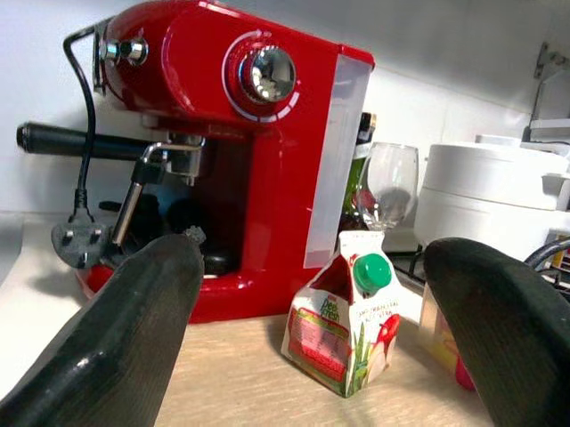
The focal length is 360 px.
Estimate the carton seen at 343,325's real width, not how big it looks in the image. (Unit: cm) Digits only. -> 8.4
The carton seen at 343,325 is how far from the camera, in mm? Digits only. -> 266
